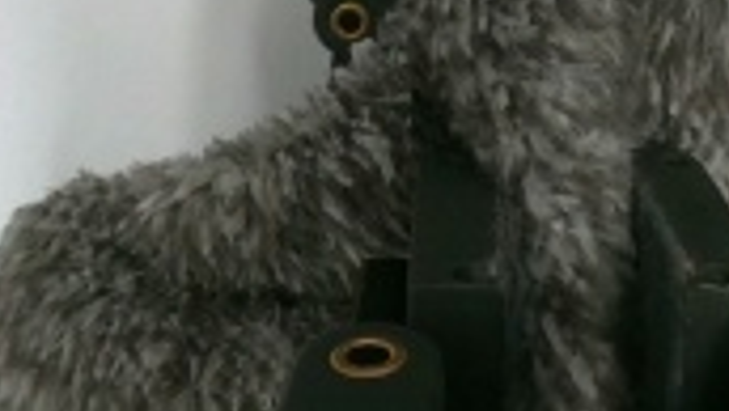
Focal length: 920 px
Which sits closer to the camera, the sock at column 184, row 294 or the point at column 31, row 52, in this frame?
sock at column 184, row 294

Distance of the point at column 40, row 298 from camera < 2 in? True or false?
false

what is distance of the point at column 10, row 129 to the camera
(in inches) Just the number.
7.8

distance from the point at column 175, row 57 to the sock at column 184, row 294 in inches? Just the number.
3.8

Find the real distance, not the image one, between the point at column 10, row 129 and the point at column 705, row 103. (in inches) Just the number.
6.0

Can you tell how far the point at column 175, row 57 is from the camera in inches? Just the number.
7.8

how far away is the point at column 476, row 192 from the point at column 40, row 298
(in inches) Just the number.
2.2

